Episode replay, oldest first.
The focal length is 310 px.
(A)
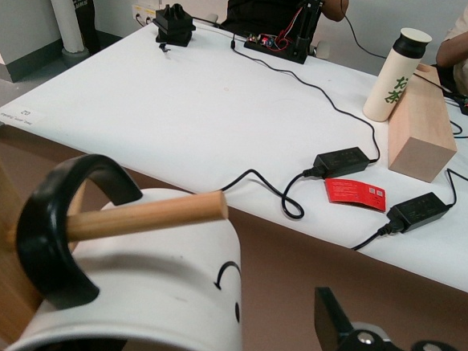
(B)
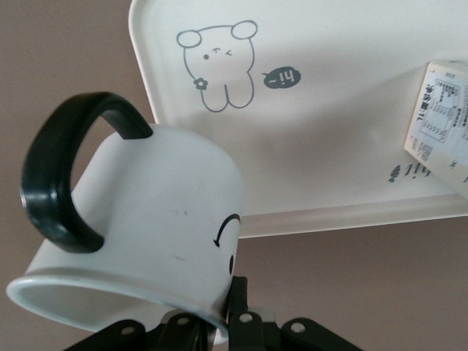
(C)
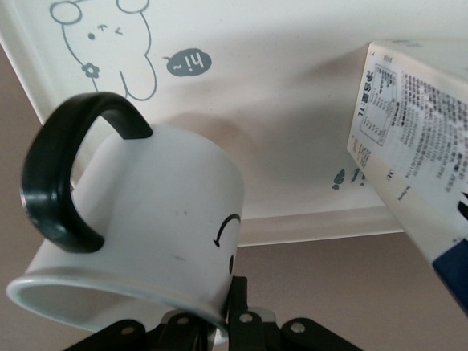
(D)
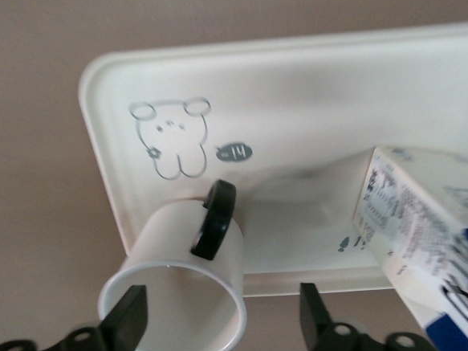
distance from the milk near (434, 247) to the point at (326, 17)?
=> about 6 inches
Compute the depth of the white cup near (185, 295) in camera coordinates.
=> about 11 inches
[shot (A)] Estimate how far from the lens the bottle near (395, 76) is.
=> about 27 inches
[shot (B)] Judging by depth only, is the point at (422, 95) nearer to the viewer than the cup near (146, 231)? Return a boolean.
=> false
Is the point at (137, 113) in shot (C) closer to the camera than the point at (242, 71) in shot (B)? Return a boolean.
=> true
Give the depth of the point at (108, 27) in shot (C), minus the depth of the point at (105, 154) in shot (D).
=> -2 inches
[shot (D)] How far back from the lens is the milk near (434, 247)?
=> about 7 inches
